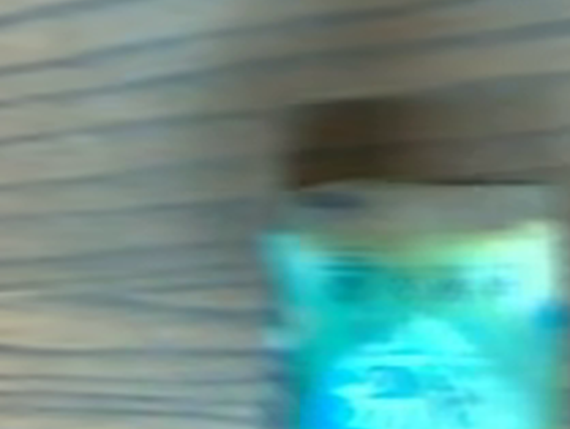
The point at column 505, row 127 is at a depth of 7 inches.
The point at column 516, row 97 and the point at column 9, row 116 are 4 inches apart.
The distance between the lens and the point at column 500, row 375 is 5 inches.
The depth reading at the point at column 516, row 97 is 6 inches.
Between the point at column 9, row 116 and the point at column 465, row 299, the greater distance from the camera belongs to the point at column 9, row 116.
